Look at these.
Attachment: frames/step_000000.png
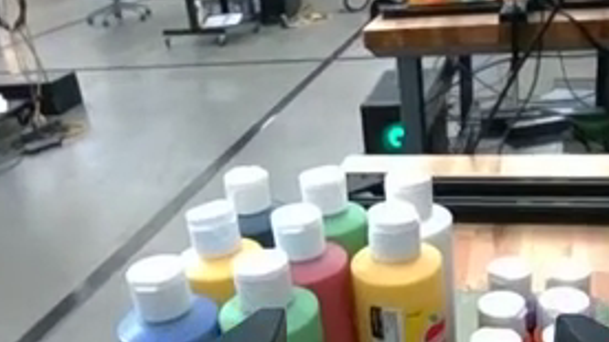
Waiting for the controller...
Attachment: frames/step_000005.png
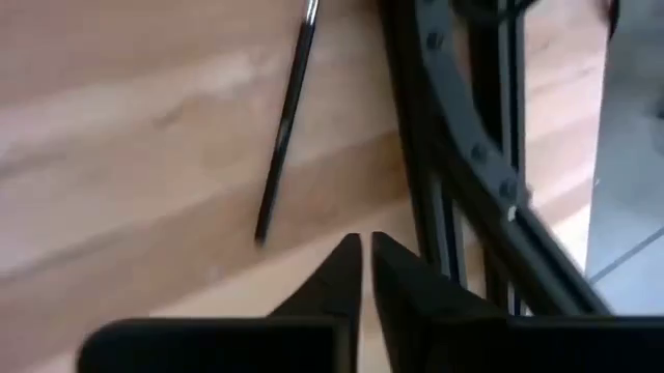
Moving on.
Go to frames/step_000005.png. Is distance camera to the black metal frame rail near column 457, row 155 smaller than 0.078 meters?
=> No
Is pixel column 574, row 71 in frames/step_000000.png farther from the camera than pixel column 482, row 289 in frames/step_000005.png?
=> Yes
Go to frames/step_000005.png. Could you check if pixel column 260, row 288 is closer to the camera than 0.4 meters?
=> Yes
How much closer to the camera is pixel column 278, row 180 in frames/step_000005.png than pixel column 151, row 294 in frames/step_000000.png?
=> 0.17 meters
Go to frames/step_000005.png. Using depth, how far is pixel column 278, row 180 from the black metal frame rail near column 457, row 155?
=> 0.08 meters
